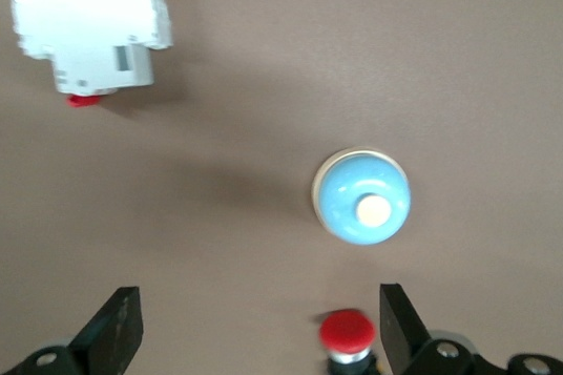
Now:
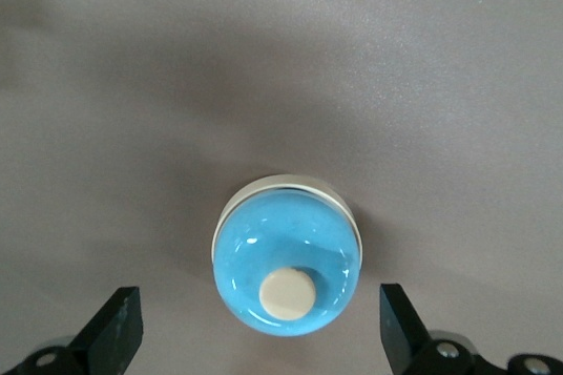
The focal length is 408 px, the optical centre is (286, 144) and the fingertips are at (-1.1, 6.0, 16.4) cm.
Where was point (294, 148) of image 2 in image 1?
[361, 130]
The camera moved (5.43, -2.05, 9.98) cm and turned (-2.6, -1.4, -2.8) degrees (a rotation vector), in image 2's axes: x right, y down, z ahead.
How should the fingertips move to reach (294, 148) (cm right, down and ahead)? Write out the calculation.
Same point in image 1: (361, 130)
Lens distortion: small
With the camera's turn undone = (361, 130) rotated by (2.6, 1.4, 2.8) degrees = (373, 115)
Parallax in x = 373 - 294 = 79 px
Pixels from centre = 373 - 286 = 87 px
Depth = (focal length · move right - pixels from centre · move ahead) / parallax = (408 · 5.43 - 87 · 9.98) / 79 = (2215.44 - 868.26) / 79 = 1347.18 / 79 = 17.1 cm
Right of the camera = (x - centre x) · depth / focal length = (294 - 286) · 17.1 / 408 = 0.3 cm
Down from the camera = (y - centre y) · depth / focal length = (148 - 144) · 17.1 / 408 = 0.2 cm
From the fingertips = (right, down, depth) - fingertips = (0.3, 0.2, 17.1) - (-1.1, 6.0, 16.4) = (1.4, -5.8, 0.7) cm
Between the fingers? no
